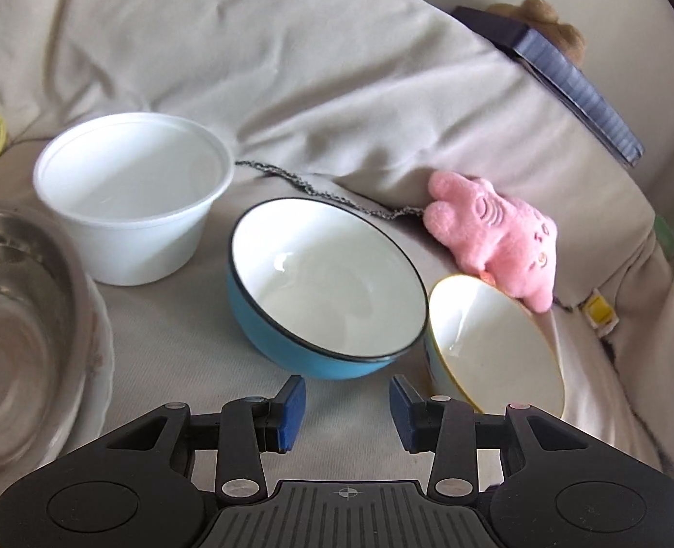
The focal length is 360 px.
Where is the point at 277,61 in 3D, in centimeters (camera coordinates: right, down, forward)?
(-6.8, -24.1, 35.6)

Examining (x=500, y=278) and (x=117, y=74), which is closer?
(x=117, y=74)

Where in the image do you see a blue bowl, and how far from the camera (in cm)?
(325,291), 29.4 cm

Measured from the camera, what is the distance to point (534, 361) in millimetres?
291

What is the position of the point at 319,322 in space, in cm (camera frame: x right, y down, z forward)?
(-1.4, 3.7, 28.0)

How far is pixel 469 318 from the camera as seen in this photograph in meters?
0.315

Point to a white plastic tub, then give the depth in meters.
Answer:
(133, 193), 0.279 meters

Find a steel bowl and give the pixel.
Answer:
(2, 325)

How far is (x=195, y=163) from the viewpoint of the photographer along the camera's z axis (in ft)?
0.873

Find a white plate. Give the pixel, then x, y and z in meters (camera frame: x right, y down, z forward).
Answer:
(99, 363), at (-0.124, 0.044, 0.155)

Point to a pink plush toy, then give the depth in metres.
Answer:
(496, 237), 0.430 metres

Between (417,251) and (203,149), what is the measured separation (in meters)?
0.270

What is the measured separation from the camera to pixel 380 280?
0.275m

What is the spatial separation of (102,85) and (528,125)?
0.571m

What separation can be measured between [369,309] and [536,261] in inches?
11.75

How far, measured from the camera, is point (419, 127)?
419 mm

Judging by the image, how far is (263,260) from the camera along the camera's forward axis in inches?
10.02

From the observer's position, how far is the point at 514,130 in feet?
1.441

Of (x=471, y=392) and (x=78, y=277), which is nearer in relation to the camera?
(x=78, y=277)

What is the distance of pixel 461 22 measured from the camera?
1.540ft

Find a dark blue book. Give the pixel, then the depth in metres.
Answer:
(573, 77), 0.368 metres

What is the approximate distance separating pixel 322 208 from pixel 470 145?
0.929 ft

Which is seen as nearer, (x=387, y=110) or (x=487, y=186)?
(x=387, y=110)
